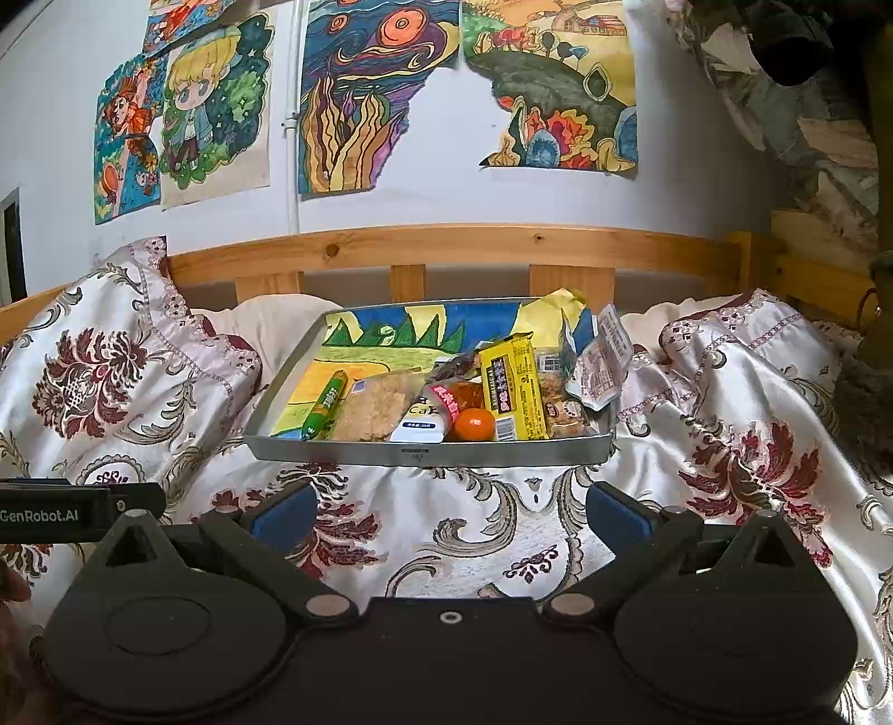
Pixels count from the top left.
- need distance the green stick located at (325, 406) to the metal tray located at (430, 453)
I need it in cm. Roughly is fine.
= 13
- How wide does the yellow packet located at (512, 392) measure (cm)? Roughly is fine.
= 5
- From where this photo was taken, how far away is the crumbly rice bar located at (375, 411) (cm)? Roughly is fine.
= 40
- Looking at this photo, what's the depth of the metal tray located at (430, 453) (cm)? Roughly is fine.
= 35
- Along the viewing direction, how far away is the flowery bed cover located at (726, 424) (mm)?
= 290
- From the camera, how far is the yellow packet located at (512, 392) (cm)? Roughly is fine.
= 36
